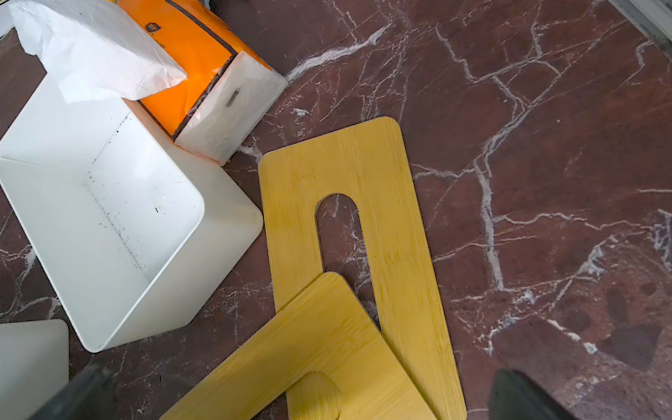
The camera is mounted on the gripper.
Work out how far the surface at 391,358 is from the surface at 522,318. In millimetres, please. -> 89
Quick one: depth of the surface at 26,199, in millimetres? -> 325
Distance from camera to the surface at 86,187: does it exceed 600 mm? -> No.
Let me know the depth of the surface at 319,34. In millimetres, please. -> 350
Could you work out the distance between the surface at 475,209 and the surface at 86,187, in millimetres? -> 383
Is the surface at 194,125 out past 200 mm from the camera? -> Yes.
The surface at 391,358 is how far from the camera, in millimetres? -> 302
